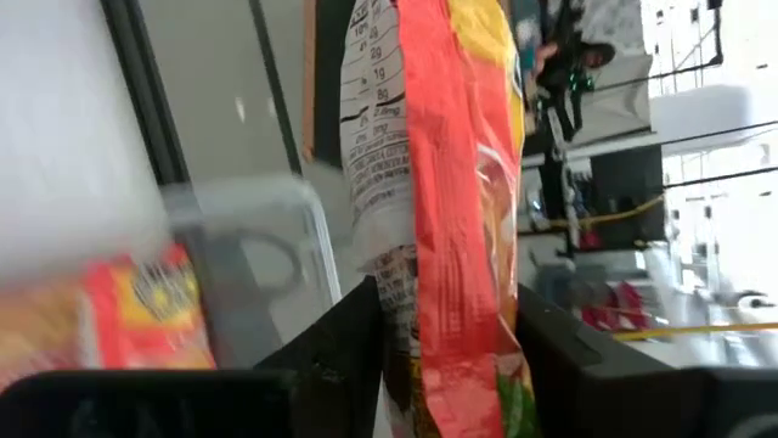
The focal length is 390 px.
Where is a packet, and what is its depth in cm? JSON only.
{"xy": [430, 95], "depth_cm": 7.5}
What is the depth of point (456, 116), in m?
0.075
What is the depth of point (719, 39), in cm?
268.5
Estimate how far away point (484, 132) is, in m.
0.078
